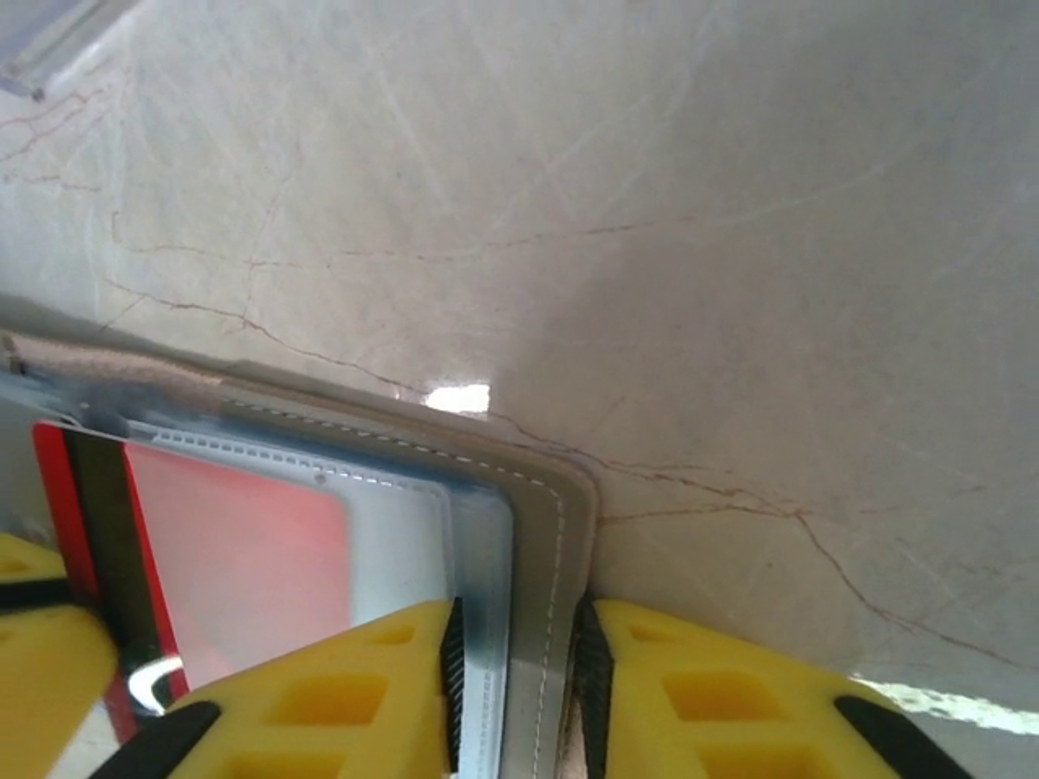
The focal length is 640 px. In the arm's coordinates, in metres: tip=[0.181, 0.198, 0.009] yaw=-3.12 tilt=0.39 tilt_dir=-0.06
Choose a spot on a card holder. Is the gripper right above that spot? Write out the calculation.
Card holder: at (544, 537)
Going straight down, the gripper lands at: (523, 628)
Offset right in the picture ≈ 0.003 m
Offset up in the picture ≈ 0.017 m
Picture right, in the arm's axes = (cos(yaw), sin(yaw)) = (cos(-3.12), sin(-3.12)) = (-1.000, -0.022)
Picture up, in the arm's axes = (-sin(yaw), cos(yaw)) = (0.022, -1.000)
Move = offset right × picture right + offset up × picture up = 0.003 × (-1.000, -0.022) + 0.017 × (0.022, -1.000) = (-0.003, -0.017) m
Target = tip + move = (0.181, 0.198) + (-0.003, -0.017) = (0.178, 0.181) m
Length of the move = √((-0.003)² + (-0.017)²) = 0.017 m
Lined up (within 0.02 m)? 0.017 < 0.02, so yes
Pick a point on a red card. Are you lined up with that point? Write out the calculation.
Red card: at (245, 554)
Going straight down, the gripper lands at: (523, 628)
Offset right in the picture ≈ -0.049 m
Offset up in the picture ≈ 0.002 m
Picture right, in the arm's axes = (cos(yaw), sin(yaw)) = (cos(-3.12), sin(-3.12)) = (-1.000, -0.022)
Picture up, in the arm's axes = (-sin(yaw), cos(yaw)) = (0.022, -1.000)
Move = offset right × picture right + offset up × picture up = -0.049 × (-1.000, -0.022) + 0.002 × (0.022, -1.000) = (0.049, -0.001) m
Target = tip + move = (0.181, 0.198) + (0.049, -0.001) = (0.230, 0.197) m
Length of the move = √(0.049² + (-0.001)²) = 0.049 m
Lined up (within 0.02 m)? 0.049 ≥ 0.02, so no
